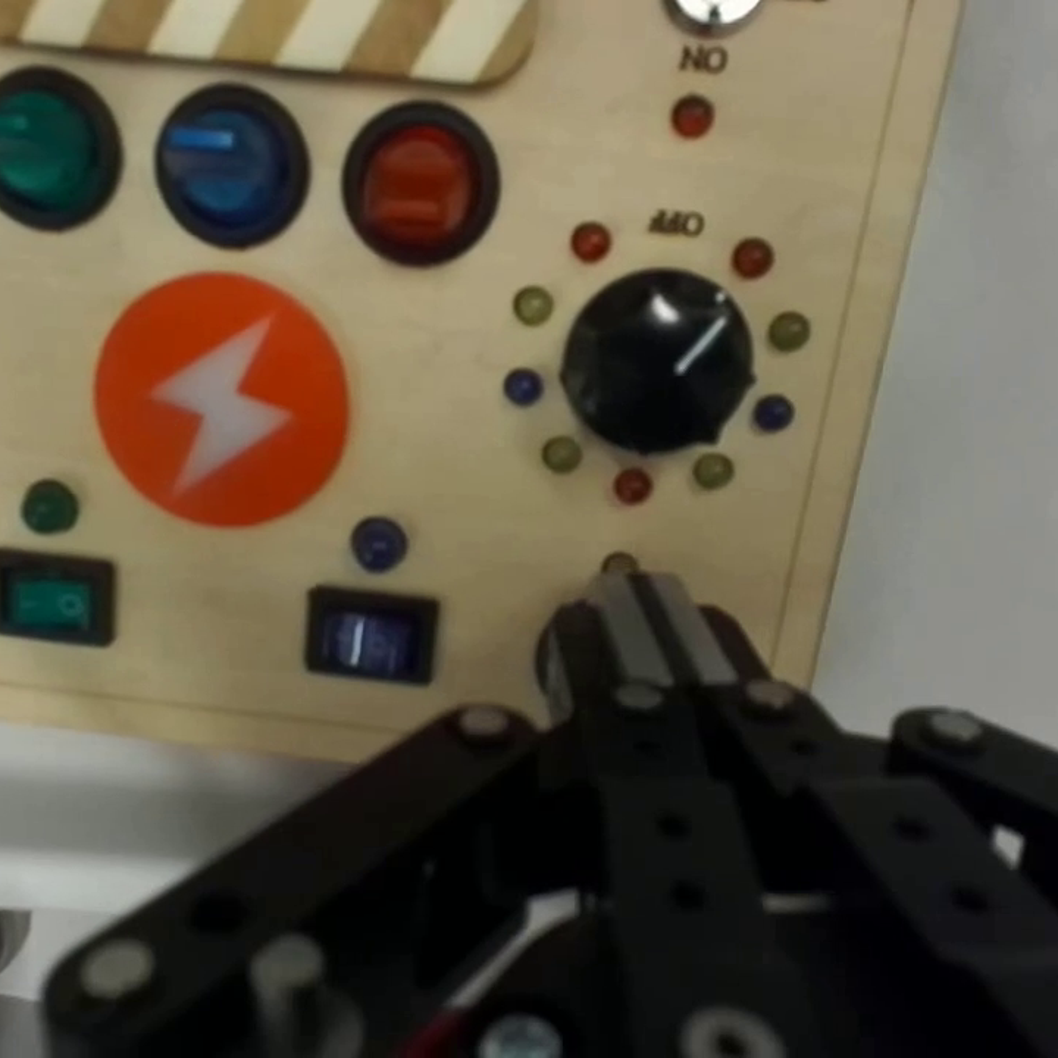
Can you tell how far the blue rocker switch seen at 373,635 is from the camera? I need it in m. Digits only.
0.175

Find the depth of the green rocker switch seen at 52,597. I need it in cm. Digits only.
17.7

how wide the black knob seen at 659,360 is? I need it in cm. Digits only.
2.6

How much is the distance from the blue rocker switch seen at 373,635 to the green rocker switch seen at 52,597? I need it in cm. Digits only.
5.3

